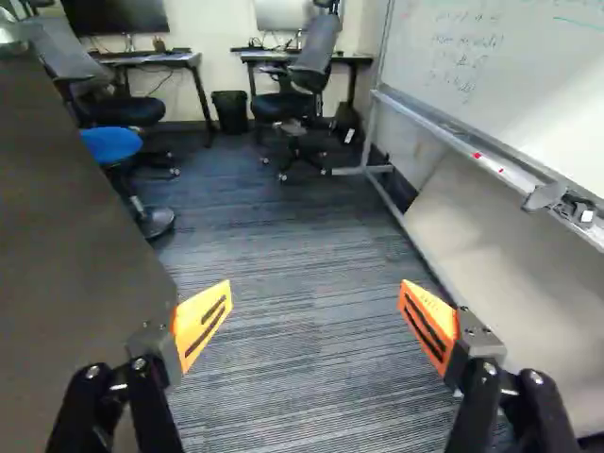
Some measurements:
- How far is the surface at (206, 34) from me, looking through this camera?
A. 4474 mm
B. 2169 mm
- B. 2169 mm
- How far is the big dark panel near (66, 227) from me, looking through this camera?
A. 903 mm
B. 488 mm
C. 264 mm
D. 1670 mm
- B. 488 mm
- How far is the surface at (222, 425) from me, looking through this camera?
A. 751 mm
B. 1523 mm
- A. 751 mm
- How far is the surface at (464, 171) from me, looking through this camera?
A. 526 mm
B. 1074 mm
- B. 1074 mm
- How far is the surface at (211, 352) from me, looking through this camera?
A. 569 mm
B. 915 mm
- B. 915 mm
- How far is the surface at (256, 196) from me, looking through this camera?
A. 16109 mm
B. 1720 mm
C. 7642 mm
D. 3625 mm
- B. 1720 mm
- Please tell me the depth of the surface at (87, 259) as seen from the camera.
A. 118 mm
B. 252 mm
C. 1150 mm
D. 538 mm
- D. 538 mm
